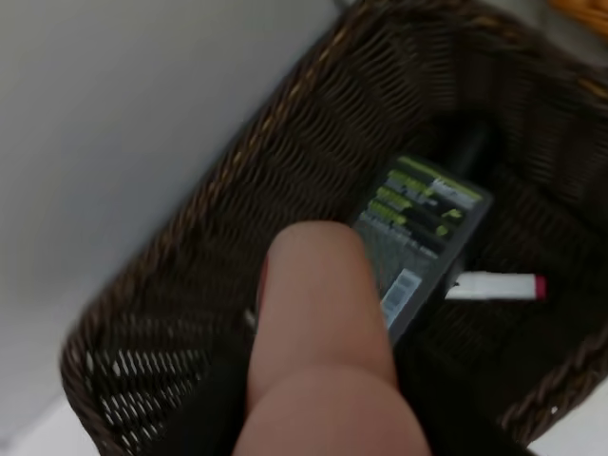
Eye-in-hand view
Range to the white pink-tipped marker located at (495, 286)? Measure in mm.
316 mm
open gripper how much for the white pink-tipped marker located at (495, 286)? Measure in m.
0.015 m
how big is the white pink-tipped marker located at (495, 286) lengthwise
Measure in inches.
1.9 in
